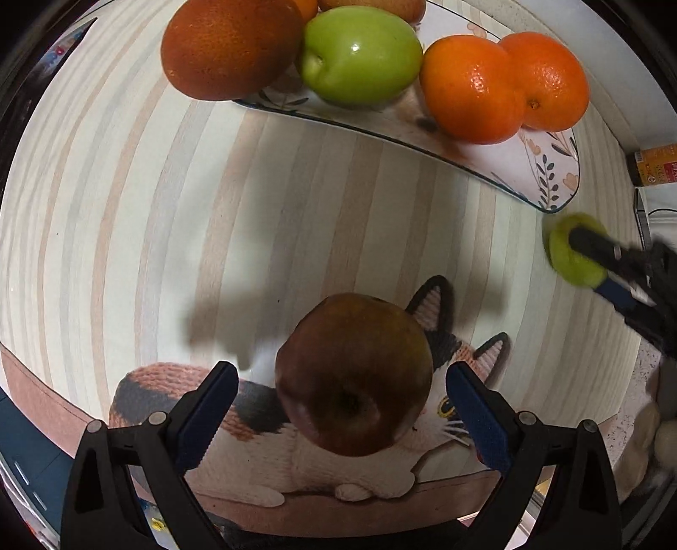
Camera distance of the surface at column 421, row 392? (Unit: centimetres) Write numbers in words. eight centimetres
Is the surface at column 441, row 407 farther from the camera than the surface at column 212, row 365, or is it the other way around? the surface at column 441, row 407
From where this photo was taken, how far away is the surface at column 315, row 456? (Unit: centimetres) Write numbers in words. thirteen centimetres
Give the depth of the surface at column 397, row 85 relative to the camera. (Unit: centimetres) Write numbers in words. nine centimetres
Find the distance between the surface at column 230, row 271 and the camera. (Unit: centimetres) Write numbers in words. twelve centimetres
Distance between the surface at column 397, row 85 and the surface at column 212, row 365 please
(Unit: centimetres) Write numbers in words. sixteen centimetres
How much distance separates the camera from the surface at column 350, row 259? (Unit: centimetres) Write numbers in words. thirteen centimetres
